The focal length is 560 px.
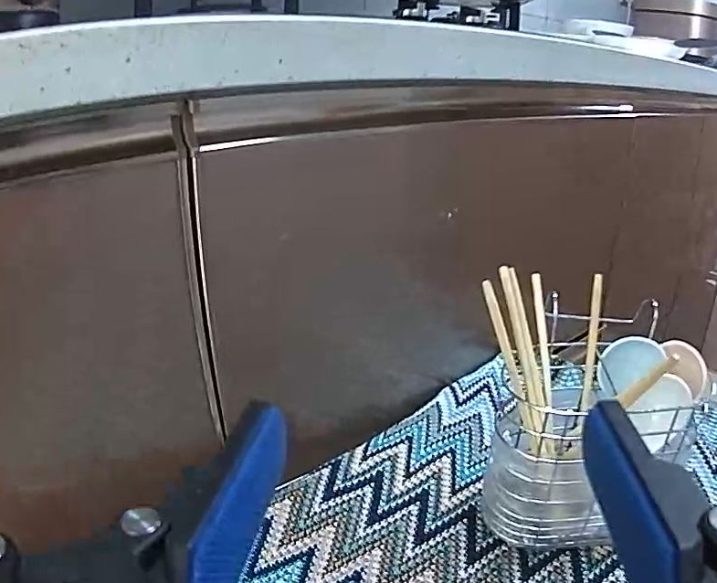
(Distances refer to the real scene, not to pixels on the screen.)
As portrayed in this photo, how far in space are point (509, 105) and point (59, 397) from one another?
1.457 feet

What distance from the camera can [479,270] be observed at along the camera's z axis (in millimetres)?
539

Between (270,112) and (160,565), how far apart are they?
1.048 ft

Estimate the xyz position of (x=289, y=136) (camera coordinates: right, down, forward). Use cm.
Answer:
(-4.8, -10.4, 36.7)

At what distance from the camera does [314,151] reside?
38.2 cm

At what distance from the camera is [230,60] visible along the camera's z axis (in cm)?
31.5

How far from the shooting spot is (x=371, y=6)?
38.78 inches

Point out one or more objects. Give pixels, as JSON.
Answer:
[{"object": "clear wire utensil holder", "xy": [544, 487]}]

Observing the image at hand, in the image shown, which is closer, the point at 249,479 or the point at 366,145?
the point at 249,479

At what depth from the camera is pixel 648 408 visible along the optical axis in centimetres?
32.4

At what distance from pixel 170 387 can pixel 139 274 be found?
8.7 cm

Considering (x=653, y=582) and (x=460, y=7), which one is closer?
(x=653, y=582)

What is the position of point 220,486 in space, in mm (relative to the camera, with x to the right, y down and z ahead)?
(-26, 35, 95)

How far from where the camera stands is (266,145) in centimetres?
35.9

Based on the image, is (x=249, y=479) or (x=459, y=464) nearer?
(x=249, y=479)

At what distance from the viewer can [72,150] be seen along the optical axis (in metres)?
0.284

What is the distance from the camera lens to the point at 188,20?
290 millimetres

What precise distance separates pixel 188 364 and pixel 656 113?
0.675m
